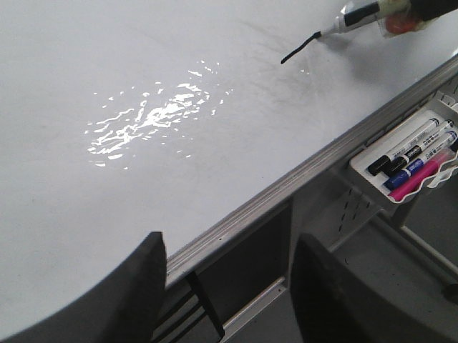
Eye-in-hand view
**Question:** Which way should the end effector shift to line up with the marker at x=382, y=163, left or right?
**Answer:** right

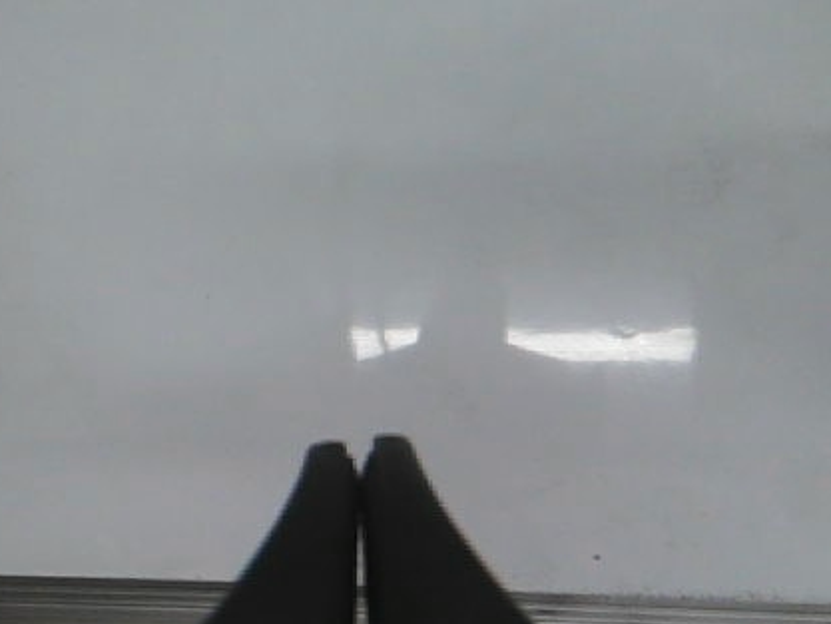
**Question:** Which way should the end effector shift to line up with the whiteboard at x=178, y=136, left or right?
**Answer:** left

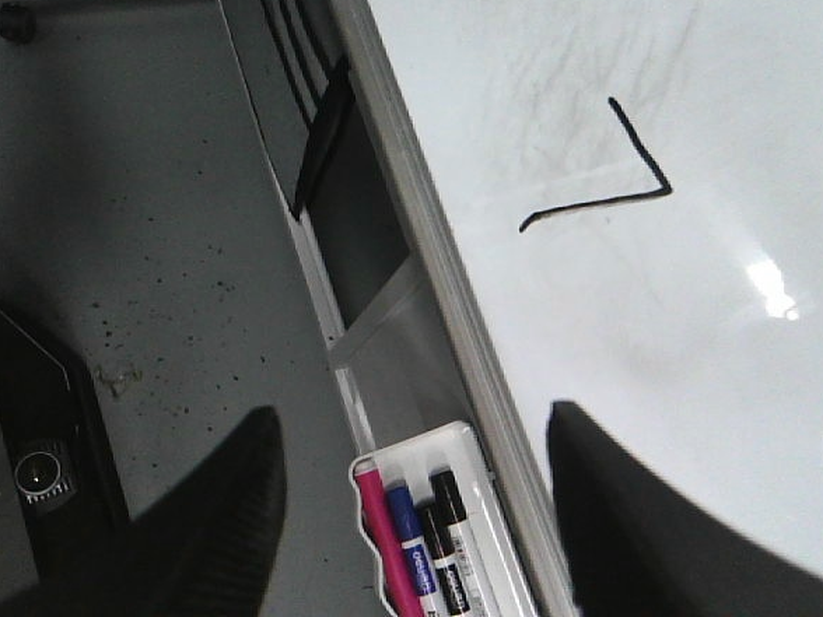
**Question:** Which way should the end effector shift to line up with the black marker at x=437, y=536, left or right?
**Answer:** right

